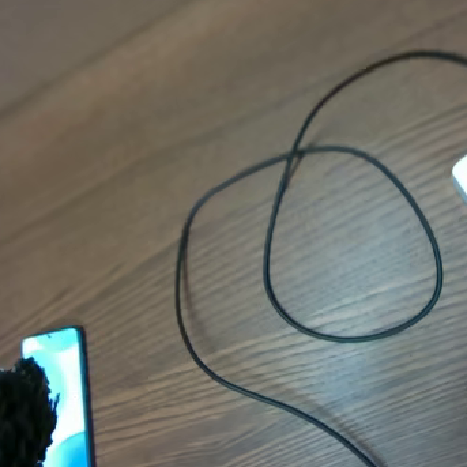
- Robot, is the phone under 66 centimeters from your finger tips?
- yes
